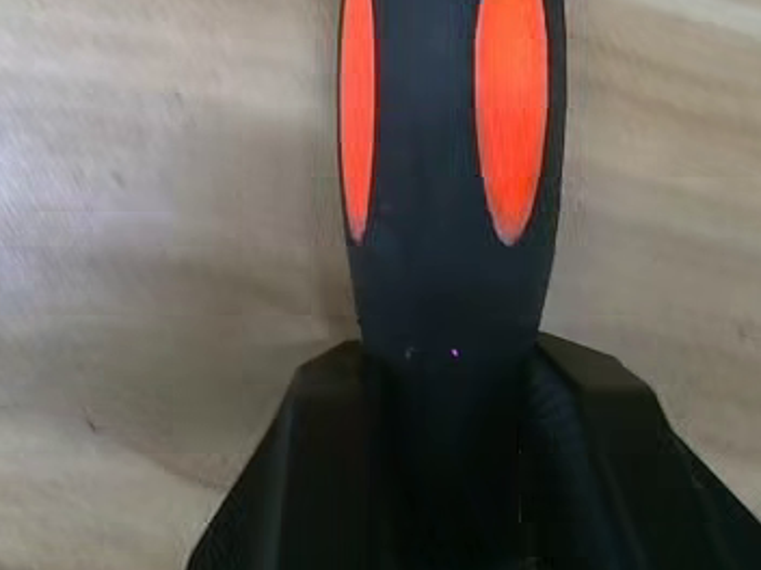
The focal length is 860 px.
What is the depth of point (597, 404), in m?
0.075
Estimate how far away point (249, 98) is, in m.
0.107
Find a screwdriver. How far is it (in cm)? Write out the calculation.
Position in the image: (450, 33)
Edges: (355, 302), (543, 302)
Size in pixels = 543 - 355 = 188 px
Actual size ~ 2.0 cm
Depth = focal length * actual size / size in pixels = 860 * 2.0 / 188 = 9.1 cm
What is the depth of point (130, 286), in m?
0.103
